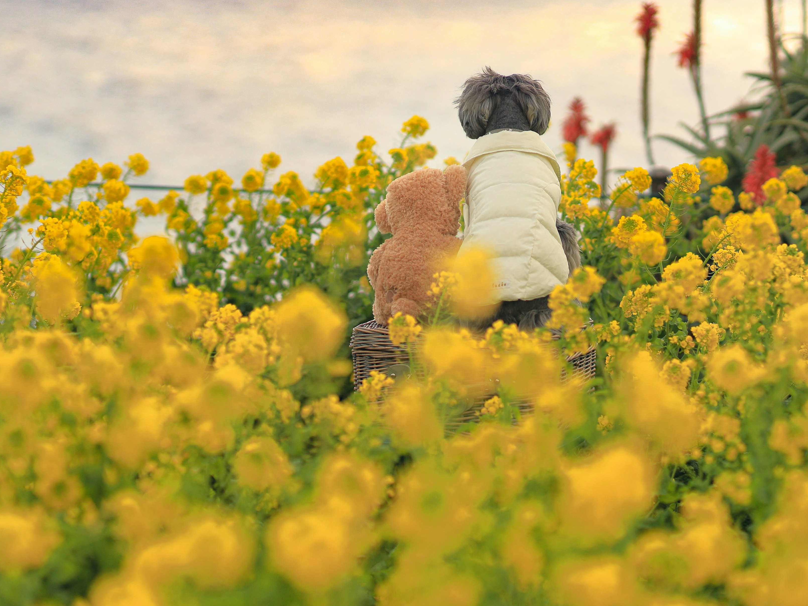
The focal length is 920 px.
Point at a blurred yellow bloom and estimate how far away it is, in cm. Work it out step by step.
Pixel: (606, 493)
Endpoints: (566, 532), (643, 456)
Apparent size = √((643 - 566)² + (532 - 456)²) = 108 px
Physical size ≈ 8.3 cm
Distance = focal length × physical size / apparent size = 920 × 8.3 / 108 = 70.7 cm
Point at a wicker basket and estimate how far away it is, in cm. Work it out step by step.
Pixel: (398, 358)
Endpoints: (350, 351), (596, 366)
Apparent size = √((596 - 350)² + (366 - 351)²) = 246 px
Physical size ≈ 38.8 cm
Distance = focal length × physical size / apparent size = 920 × 38.8 / 246 = 145.1 cm
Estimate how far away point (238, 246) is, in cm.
196.7
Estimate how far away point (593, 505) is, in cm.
69.7
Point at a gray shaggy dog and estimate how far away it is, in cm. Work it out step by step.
Pixel: (513, 114)
Endpoints: (488, 66), (540, 327)
Apparent size = √((540 - 488)² + (327 - 66)²) = 266 px
Physical size ≈ 43.6 cm
Distance = focal length × physical size / apparent size = 920 × 43.6 / 266 = 150.8 cm
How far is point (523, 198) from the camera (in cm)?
142.0
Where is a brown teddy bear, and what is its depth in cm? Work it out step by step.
Pixel: (414, 238)
Endpoints: (384, 324), (439, 171)
Apparent size = √((439 - 384)² + (324 - 171)²) = 163 px
Physical size ≈ 26.6 cm
Distance = focal length × physical size / apparent size = 920 × 26.6 / 163 = 150.1 cm
